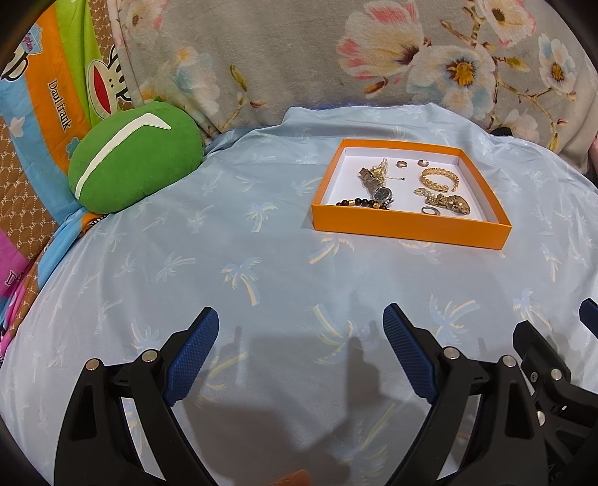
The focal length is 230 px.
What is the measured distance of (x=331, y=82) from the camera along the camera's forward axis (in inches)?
15.17

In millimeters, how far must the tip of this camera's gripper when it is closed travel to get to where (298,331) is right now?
33

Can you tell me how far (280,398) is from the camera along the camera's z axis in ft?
0.377

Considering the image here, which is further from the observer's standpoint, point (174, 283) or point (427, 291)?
point (174, 283)

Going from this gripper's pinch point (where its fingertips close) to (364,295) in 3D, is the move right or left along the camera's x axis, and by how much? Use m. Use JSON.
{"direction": "right", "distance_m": 0.049}

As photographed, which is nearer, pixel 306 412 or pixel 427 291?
pixel 306 412

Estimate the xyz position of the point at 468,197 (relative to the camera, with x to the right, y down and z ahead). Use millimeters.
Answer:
(222, -59, 237)

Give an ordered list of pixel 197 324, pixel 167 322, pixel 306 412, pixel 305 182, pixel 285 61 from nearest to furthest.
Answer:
pixel 197 324 → pixel 306 412 → pixel 167 322 → pixel 305 182 → pixel 285 61

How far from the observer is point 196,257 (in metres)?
0.226

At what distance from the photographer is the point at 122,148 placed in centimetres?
35.0

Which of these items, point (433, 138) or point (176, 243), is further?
point (433, 138)

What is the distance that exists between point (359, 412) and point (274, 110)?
529 millimetres

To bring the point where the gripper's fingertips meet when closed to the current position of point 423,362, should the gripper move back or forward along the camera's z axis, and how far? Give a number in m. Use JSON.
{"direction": "back", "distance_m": 0.066}

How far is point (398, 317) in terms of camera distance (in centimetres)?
9.1

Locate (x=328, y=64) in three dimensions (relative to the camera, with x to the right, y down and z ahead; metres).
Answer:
(0.058, -0.353, 0.352)

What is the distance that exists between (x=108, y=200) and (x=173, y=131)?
0.698 ft

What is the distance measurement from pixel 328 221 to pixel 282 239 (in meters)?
0.049

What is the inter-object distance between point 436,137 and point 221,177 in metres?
0.380

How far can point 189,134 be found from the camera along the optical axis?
1.463ft

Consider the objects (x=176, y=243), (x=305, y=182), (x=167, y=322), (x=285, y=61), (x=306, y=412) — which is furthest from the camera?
(x=285, y=61)

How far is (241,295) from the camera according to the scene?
0.594 ft

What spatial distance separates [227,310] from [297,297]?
0.057 metres

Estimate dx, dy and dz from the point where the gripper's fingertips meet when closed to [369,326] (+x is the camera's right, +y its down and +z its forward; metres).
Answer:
(0.048, 0.023, 0.014)

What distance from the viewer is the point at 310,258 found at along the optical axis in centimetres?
20.4

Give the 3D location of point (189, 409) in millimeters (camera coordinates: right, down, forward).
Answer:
(-72, 110, 109)

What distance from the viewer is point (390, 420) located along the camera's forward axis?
0.306 ft

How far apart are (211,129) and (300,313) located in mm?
531
